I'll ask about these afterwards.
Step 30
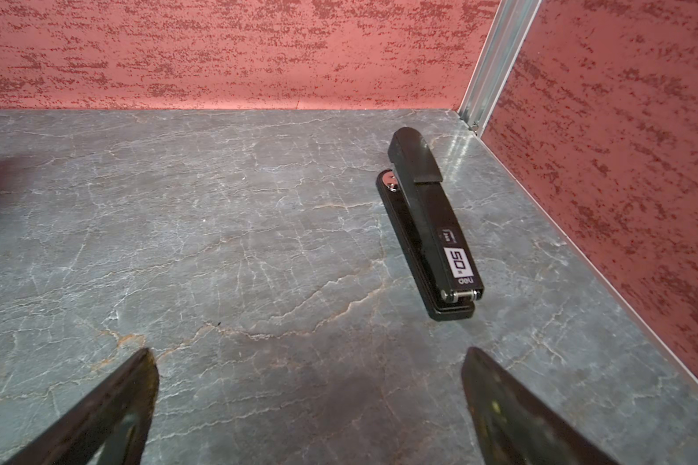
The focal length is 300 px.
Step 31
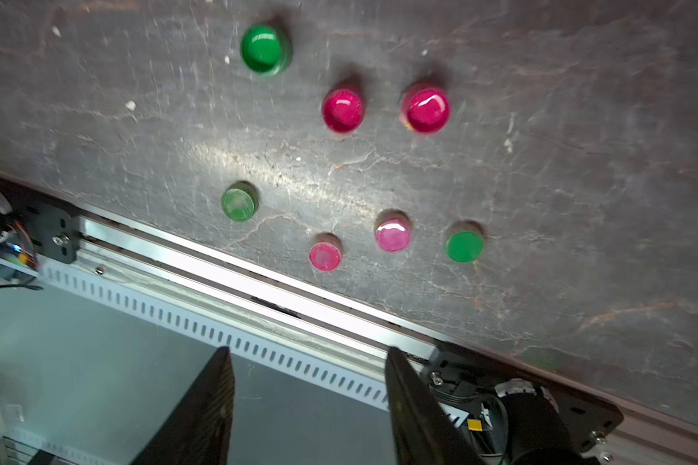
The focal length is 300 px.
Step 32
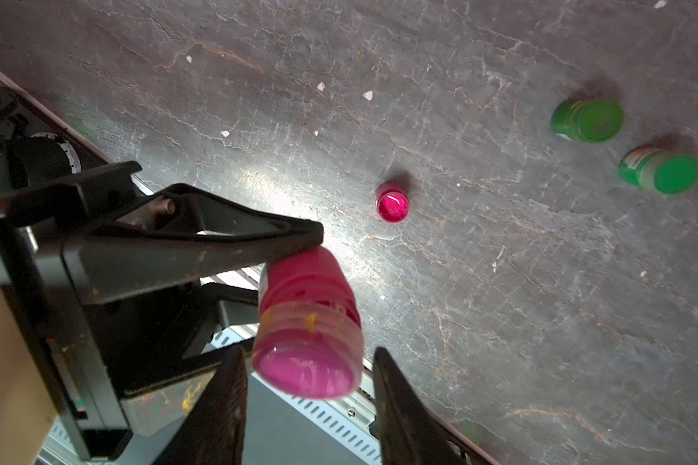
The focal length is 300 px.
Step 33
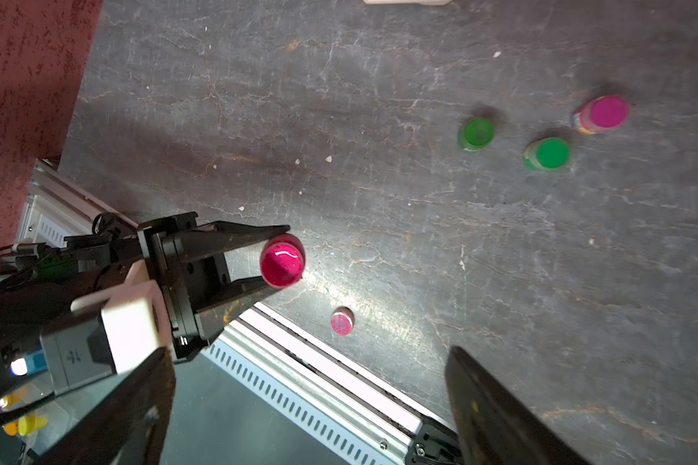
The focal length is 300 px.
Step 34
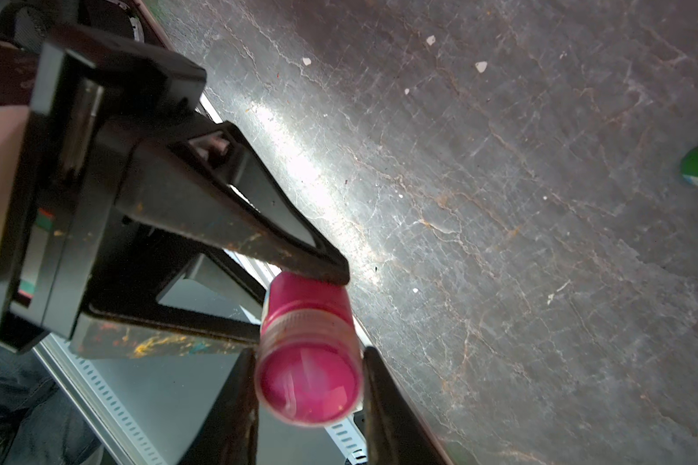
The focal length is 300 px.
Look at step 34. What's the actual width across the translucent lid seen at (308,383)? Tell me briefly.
It measures about 0.031 meters.

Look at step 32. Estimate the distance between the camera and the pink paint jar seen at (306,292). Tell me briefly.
Somewhere near 0.094 meters.

